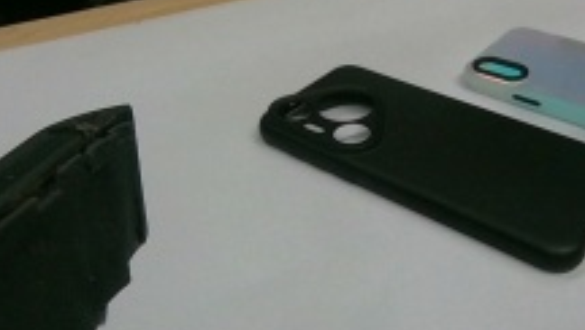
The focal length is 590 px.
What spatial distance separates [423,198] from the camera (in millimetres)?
241

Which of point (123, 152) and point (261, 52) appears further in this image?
point (261, 52)

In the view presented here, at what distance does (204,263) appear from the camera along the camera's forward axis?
239mm

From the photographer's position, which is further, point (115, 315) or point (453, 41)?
point (453, 41)

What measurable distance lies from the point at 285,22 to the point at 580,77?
20.2cm

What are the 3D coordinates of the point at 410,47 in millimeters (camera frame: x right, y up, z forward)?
(76, 75, 366)

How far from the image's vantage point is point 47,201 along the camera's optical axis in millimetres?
75

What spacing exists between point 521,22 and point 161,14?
0.283 m

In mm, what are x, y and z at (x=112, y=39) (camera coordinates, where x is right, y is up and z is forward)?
(-120, 86, 411)

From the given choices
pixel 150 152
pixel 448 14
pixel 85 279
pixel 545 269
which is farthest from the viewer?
pixel 448 14

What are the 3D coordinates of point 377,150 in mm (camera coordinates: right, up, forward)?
(39, 7, 267)

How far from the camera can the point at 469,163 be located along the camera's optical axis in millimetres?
252

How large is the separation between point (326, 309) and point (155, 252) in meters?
0.075

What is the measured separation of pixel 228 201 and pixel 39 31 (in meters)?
0.294

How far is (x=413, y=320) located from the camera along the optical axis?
205 mm

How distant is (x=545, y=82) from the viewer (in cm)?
30.4

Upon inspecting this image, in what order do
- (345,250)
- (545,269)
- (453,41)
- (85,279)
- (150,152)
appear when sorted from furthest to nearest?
(453,41) > (150,152) > (345,250) > (545,269) > (85,279)

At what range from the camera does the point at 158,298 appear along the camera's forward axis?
227mm

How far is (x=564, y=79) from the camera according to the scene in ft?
0.996

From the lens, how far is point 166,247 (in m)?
0.248

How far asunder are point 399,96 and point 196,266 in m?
0.134

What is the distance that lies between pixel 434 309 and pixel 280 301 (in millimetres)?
55

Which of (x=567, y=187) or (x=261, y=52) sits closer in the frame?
(x=567, y=187)
